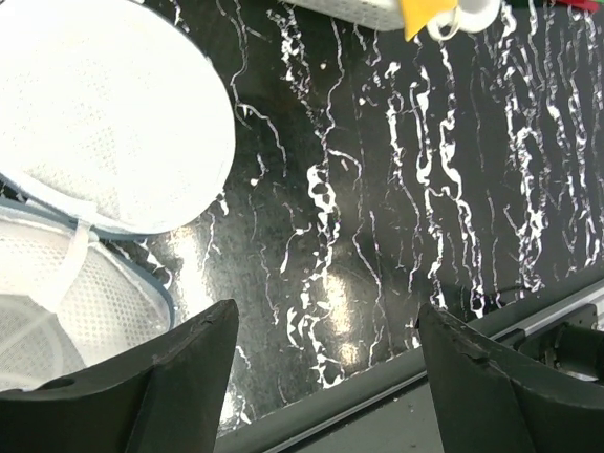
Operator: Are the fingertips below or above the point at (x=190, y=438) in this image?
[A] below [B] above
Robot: [B] above
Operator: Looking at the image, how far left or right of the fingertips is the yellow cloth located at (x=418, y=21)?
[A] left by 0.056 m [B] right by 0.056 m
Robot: [B] right by 0.056 m
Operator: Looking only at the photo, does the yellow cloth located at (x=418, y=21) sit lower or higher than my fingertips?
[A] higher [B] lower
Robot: [A] higher
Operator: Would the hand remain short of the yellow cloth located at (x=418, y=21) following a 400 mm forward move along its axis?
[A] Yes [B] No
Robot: [B] No
